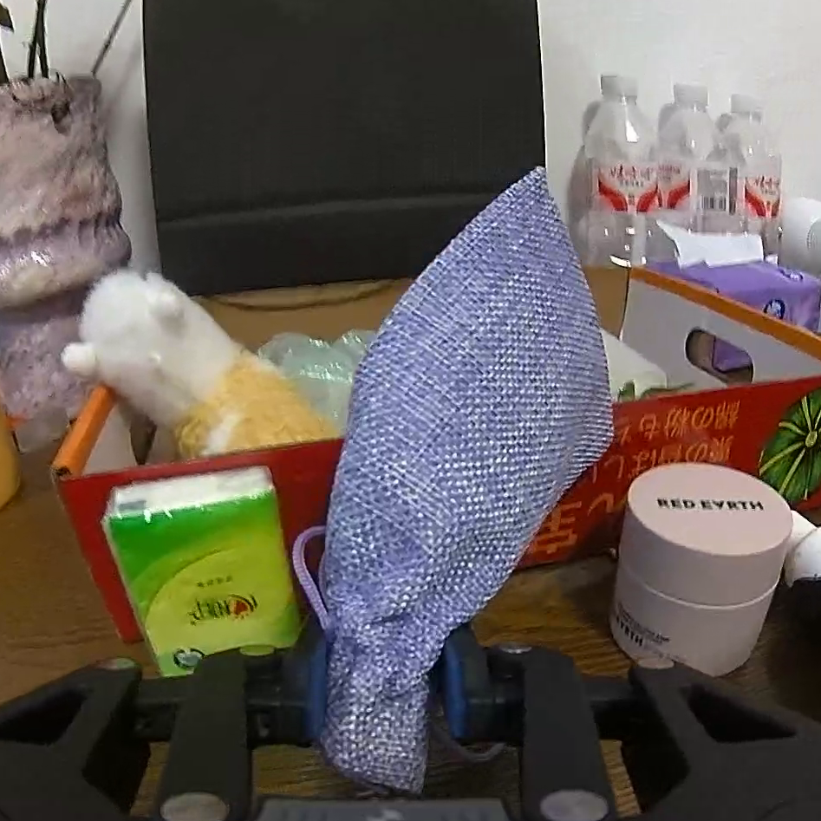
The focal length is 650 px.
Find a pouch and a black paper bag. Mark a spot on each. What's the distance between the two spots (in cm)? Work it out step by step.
Pouch: pixel (465, 433), depth ≈ 13.2 cm
Black paper bag: pixel (343, 112), depth ≈ 36.1 cm
Gap across the image ≈ 21.6 cm
Depth gap = 36.1 - 13.2 = 22.9 cm
Total distance = √(gap across the image² + depth gap²) = √(21.6² + 22.9²) = 31.5 cm
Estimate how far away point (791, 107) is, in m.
0.509
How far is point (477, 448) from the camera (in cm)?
13.2
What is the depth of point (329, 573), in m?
0.134
